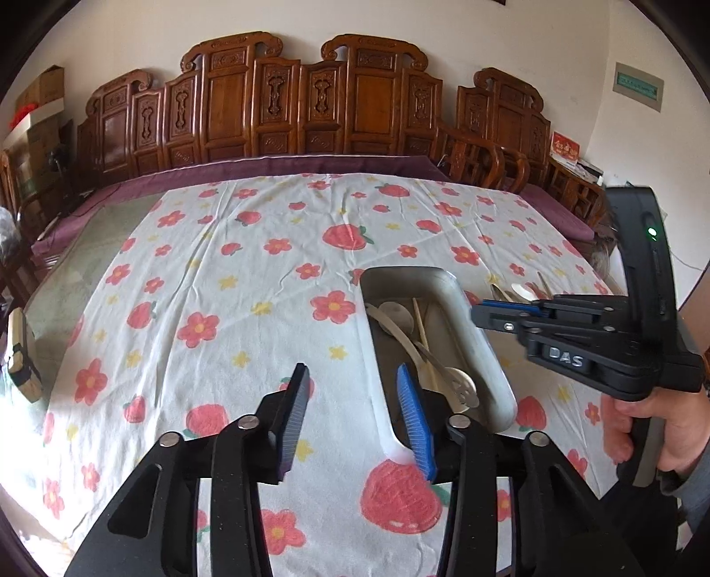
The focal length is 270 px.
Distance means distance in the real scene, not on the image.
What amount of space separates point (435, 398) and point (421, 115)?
141.5 cm

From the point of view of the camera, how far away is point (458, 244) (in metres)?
0.471

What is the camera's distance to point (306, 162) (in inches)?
40.03

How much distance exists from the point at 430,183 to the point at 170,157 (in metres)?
1.243

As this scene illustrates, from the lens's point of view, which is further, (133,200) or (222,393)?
(133,200)

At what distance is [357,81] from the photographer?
38.13 inches

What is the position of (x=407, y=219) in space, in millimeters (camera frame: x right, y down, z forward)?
(104, -162, 513)

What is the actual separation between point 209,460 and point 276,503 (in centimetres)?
16.7

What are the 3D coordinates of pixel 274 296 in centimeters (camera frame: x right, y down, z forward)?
(-10.2, -0.7, 34.0)

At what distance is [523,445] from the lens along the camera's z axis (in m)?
0.064

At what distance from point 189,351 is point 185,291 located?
0.107m

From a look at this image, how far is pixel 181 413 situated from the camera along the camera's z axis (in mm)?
218

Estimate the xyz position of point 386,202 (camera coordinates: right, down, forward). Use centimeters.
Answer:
(6.9, -21.5, 55.8)

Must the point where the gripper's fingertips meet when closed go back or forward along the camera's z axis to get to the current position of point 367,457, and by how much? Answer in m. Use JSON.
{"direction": "forward", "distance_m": 0.086}

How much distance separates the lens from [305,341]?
0.298m

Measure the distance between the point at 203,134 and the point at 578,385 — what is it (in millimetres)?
1558

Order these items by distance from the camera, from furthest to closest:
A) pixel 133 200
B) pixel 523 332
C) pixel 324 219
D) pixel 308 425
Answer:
pixel 133 200 → pixel 324 219 → pixel 308 425 → pixel 523 332

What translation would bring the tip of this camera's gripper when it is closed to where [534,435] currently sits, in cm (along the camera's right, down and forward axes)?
(5.6, 0.7, -6.7)

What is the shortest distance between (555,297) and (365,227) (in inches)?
13.88

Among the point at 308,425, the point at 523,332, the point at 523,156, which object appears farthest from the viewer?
the point at 523,156

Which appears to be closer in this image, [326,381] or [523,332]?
[523,332]

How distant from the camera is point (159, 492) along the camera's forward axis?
43 mm

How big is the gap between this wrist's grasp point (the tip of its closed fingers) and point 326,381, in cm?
14.6

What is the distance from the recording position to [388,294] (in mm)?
343

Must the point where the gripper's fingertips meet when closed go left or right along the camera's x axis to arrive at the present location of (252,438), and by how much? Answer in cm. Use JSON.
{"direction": "left", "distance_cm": 3.1}

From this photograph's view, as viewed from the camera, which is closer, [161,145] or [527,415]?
[527,415]

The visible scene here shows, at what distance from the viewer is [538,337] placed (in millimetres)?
124
